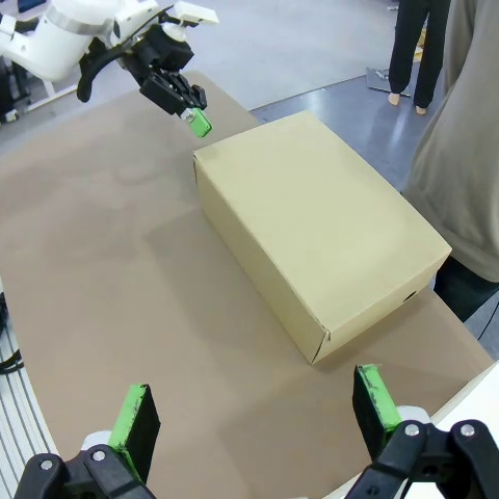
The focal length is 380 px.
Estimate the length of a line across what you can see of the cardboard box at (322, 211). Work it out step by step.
Physical span ≈ 22.1 cm
Edge pixels: (243, 267), (377, 173)
Span in the image = √((377 - 243)² + (267 - 173)²) = 164 px
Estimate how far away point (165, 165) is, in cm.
70.9
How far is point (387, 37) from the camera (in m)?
2.313
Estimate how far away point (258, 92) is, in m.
2.066
